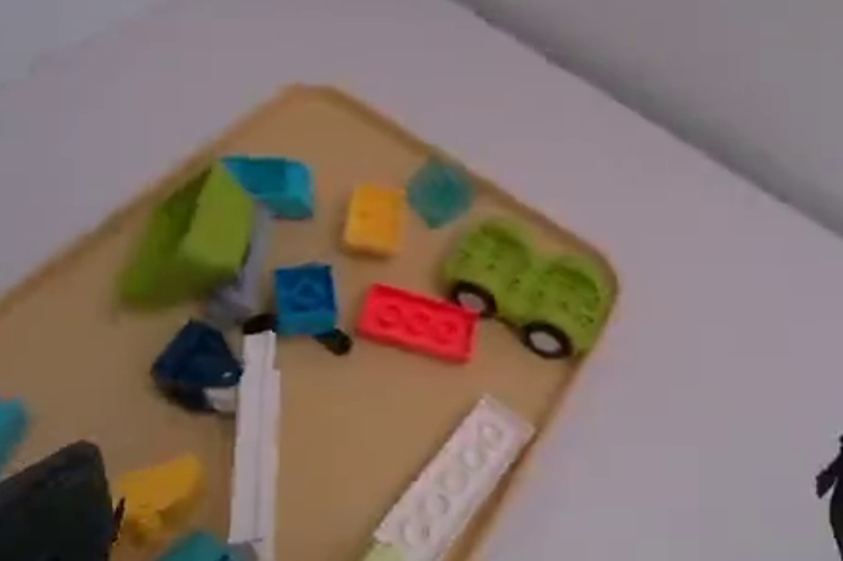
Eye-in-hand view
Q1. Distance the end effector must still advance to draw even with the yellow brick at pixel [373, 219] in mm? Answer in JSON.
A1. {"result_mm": 328}

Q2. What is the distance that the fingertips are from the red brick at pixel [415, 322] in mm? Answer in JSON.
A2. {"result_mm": 330}

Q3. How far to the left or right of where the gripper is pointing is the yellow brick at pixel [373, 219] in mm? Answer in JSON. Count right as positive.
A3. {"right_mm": -59}

